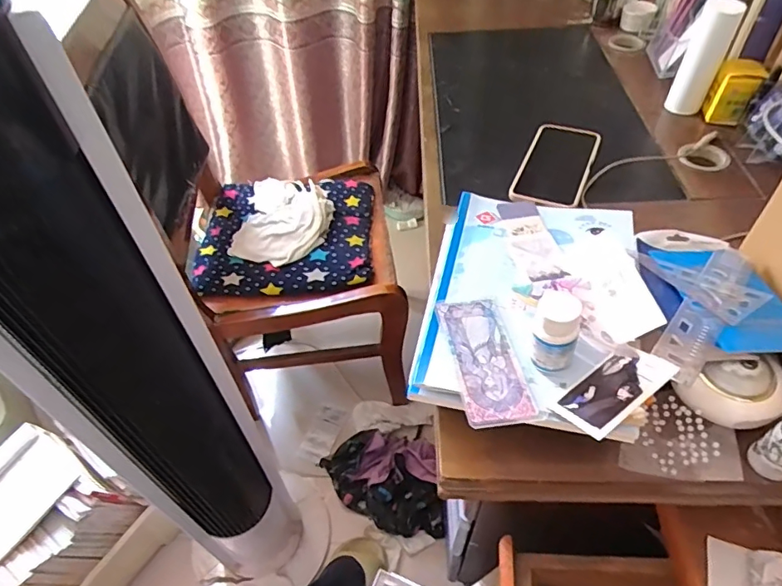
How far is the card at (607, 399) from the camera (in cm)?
38.5
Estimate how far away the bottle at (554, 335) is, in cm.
39.1
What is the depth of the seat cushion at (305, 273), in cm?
111.4
